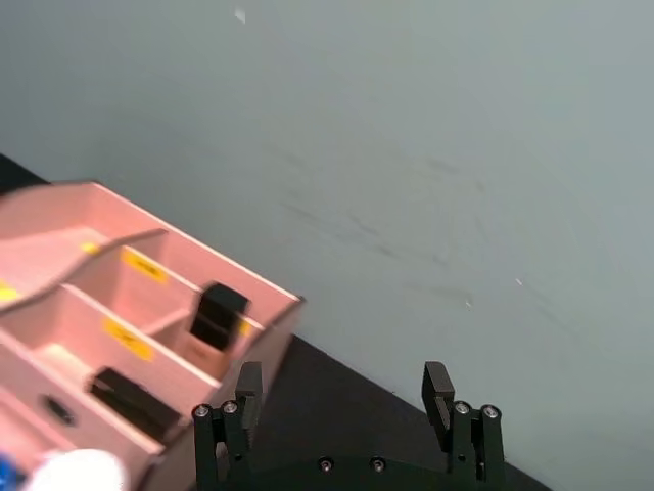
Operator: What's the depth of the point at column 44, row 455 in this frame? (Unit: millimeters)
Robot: 282 millimeters.
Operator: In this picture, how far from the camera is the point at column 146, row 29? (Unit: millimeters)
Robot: 569 millimeters.
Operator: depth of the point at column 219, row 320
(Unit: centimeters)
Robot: 31 centimeters.
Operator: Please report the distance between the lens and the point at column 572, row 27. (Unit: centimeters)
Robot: 38 centimeters.
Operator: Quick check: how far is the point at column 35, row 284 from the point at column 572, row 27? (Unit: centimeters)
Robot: 55 centimeters.
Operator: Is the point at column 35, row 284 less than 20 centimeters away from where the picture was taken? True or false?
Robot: False.
